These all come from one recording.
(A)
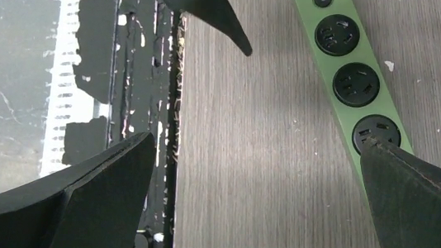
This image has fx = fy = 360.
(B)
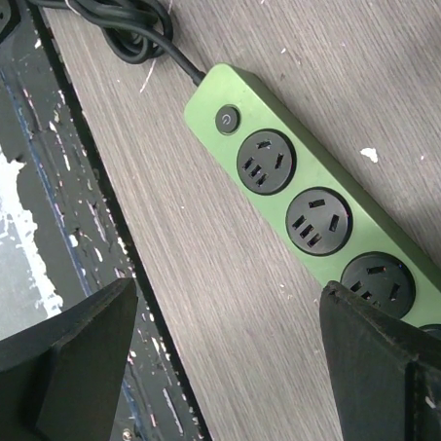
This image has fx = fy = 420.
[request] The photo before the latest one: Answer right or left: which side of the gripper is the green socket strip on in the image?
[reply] Right.
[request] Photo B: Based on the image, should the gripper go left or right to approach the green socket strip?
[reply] Right.
